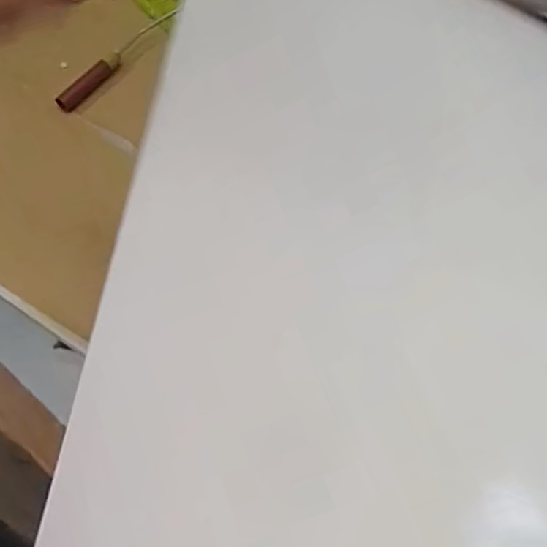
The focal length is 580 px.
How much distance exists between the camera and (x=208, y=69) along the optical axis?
0.543 m

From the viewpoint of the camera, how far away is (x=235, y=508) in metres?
0.493

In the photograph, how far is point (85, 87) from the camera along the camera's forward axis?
840 mm

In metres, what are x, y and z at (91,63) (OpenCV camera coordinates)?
(-0.290, -0.327, 0.872)

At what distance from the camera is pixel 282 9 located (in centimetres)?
58.1

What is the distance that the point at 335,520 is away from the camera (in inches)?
19.49

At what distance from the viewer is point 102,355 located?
1.509 feet

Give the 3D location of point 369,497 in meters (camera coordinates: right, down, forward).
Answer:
(0.075, 0.186, 0.500)

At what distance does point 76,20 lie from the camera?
90.9 centimetres

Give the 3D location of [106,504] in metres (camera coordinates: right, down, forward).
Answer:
(-0.137, 0.185, 0.453)

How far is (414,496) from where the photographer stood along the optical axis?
1.637 ft

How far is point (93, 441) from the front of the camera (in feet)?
1.490
